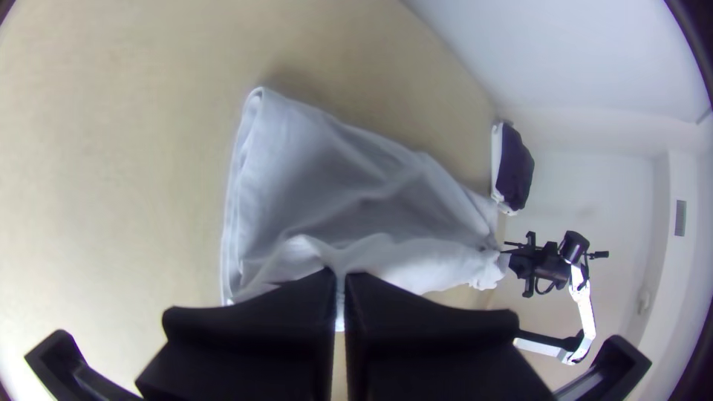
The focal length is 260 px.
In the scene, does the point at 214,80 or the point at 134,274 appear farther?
the point at 214,80

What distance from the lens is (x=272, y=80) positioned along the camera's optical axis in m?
0.170

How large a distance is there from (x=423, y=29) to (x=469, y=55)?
18.79 inches

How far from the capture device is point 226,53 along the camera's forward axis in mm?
143

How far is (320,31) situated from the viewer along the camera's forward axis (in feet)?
0.637

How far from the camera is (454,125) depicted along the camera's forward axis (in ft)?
1.303

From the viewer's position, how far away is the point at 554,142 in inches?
46.69

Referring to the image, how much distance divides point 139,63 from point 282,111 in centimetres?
10.7

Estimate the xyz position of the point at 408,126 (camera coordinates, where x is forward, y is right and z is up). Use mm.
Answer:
(295, 86, 96)

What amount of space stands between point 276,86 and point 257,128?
0.149ft

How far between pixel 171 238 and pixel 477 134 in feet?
1.893

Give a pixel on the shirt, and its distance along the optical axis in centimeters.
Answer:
(335, 170), 21.0 centimeters

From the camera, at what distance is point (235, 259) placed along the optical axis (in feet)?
0.529

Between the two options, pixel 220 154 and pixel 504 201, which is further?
pixel 504 201

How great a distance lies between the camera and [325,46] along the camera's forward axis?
200 millimetres

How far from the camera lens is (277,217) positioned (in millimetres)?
178

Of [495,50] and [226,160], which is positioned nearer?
[226,160]

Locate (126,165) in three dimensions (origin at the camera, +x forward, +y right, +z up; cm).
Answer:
(11.0, -12.4, 2.3)
